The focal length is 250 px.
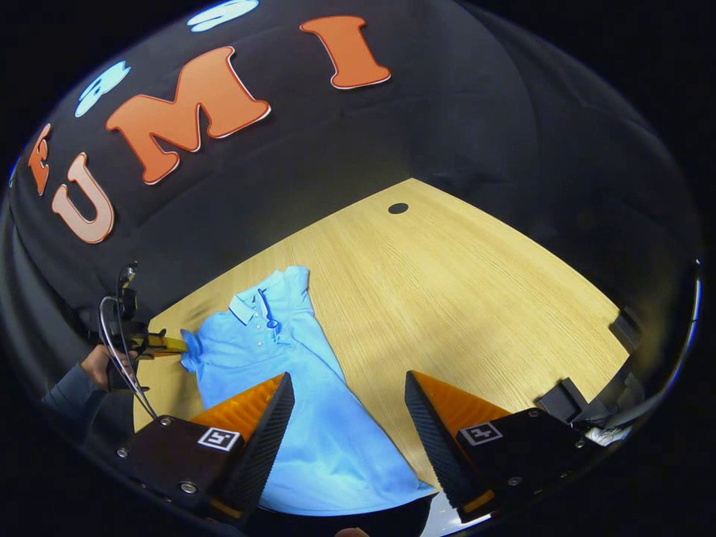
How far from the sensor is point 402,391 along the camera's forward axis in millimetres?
251

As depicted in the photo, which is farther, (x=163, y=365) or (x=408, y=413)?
(x=163, y=365)

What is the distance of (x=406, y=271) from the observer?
1.314ft

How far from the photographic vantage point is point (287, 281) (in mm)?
464

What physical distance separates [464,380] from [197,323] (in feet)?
1.934

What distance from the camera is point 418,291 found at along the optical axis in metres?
0.360

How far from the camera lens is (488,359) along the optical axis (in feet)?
0.795

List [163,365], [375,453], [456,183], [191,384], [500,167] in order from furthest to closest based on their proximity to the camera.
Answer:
[456,183]
[500,167]
[163,365]
[191,384]
[375,453]

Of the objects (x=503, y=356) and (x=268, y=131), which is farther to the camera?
(x=268, y=131)

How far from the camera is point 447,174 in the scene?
65.6 cm

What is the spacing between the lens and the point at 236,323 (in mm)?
445

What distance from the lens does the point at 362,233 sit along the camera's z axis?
21.07 inches

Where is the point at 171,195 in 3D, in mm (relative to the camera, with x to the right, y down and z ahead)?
(-438, -202, 413)

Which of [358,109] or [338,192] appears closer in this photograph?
[358,109]

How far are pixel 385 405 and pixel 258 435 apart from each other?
21.8 cm

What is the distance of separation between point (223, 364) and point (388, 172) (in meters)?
0.651

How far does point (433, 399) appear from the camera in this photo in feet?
0.332

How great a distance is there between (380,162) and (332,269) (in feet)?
1.173

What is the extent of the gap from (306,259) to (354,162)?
0.998 feet

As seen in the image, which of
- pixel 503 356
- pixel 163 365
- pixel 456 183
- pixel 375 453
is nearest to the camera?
pixel 375 453

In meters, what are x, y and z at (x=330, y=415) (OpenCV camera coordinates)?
(-0.031, 0.209, 0.245)

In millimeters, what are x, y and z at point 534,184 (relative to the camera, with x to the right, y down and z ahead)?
(508, -273, 504)

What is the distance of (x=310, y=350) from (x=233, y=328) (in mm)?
219
